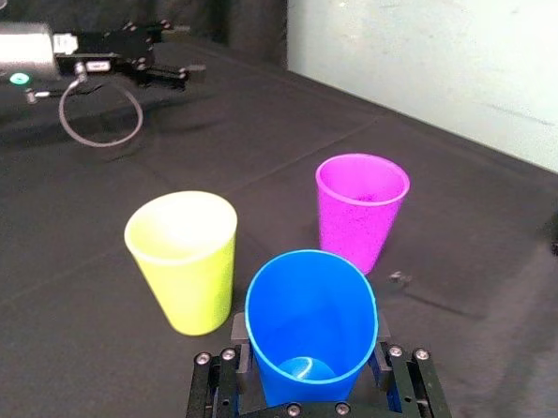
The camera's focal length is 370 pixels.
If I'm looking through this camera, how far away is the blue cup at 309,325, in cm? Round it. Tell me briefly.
In camera coordinates, the blue cup at 309,325 has a depth of 19 centimetres.
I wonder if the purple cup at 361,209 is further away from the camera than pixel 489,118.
No.
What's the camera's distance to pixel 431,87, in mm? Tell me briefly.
The depth of pixel 431,87 is 763 millimetres.
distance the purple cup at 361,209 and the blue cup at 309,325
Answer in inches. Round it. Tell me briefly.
Going straight from the purple cup at 361,209 to the blue cup at 309,325 covers 3 inches.
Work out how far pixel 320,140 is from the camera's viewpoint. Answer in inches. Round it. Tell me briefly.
The distance between the lens and pixel 320,140 is 19 inches.
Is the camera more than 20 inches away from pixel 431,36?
Yes.
